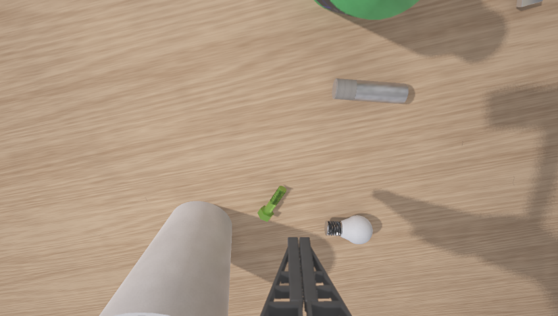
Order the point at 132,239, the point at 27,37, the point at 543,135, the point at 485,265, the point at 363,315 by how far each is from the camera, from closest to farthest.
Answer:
1. the point at 27,37
2. the point at 543,135
3. the point at 132,239
4. the point at 485,265
5. the point at 363,315

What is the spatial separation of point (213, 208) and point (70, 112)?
5.32 inches

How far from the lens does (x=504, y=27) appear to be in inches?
6.98

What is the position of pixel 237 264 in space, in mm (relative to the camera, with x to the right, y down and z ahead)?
(-46, 117, 297)

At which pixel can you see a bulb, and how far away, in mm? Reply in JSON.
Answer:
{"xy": [351, 229], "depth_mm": 242}

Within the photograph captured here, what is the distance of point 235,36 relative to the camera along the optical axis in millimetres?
180

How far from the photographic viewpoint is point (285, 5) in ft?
0.561

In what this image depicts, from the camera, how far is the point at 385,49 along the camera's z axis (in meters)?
0.184

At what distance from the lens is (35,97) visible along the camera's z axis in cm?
20.1

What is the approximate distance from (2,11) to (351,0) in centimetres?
21.9

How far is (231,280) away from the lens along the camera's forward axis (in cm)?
31.1

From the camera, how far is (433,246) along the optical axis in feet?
0.926

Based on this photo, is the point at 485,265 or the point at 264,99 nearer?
the point at 264,99

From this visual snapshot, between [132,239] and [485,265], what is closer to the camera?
[132,239]

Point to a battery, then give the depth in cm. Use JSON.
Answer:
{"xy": [370, 91], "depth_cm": 18.5}

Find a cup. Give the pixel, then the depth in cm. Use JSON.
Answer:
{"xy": [181, 268], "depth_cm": 18.0}

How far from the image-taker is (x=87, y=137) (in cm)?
21.8

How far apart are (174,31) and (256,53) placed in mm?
55

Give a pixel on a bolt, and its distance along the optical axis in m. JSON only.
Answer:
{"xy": [274, 199], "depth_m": 0.239}

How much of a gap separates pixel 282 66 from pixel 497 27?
5.62 inches

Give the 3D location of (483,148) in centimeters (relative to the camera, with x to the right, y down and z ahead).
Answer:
(16.9, -0.8, 22.3)
